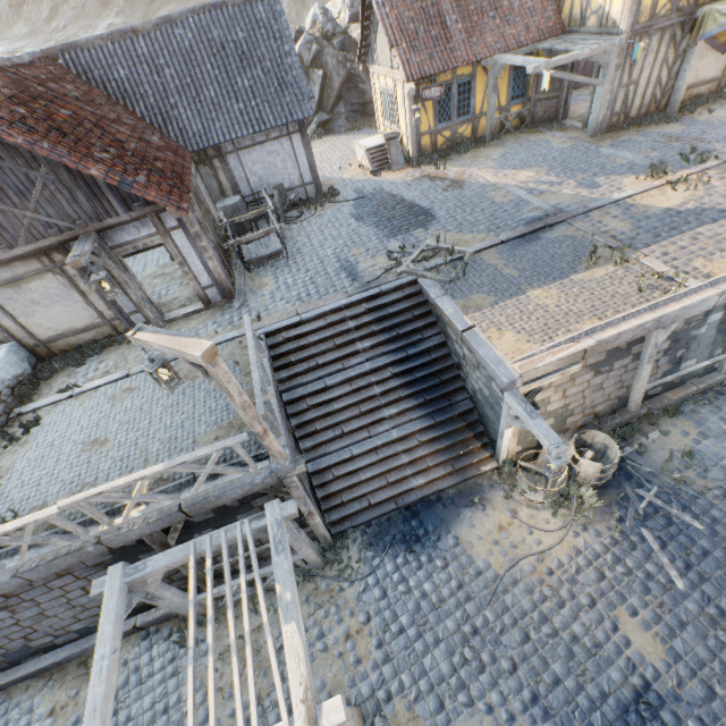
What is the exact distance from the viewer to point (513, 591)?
7461mm

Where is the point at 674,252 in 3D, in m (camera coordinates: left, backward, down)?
(-7.43, -8.66, -2.64)

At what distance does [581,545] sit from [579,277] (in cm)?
606

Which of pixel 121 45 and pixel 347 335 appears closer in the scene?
pixel 347 335

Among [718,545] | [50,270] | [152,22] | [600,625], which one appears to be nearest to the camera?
[600,625]

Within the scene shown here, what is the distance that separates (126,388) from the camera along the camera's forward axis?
8.97 meters

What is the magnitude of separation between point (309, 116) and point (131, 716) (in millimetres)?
16295

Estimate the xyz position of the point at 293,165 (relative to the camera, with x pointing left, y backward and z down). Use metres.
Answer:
(2.65, -13.78, -7.52)

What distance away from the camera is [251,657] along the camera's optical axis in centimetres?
496

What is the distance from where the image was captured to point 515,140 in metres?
15.2

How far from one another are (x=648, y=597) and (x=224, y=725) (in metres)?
8.47

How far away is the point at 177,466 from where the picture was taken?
18.9 ft

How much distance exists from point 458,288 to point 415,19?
36.4 feet

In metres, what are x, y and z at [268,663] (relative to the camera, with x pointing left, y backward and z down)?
(1.93, -7.40, 6.12)

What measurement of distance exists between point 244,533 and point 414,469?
4387 millimetres

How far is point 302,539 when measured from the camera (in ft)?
23.2

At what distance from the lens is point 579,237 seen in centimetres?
981

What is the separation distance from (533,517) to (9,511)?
10.9 m

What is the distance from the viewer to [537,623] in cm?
705

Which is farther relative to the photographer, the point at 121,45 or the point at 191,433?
the point at 121,45

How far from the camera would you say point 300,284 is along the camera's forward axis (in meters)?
10.7

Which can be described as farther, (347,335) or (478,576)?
(347,335)

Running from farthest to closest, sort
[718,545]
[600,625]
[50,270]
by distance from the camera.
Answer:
[50,270] > [718,545] > [600,625]
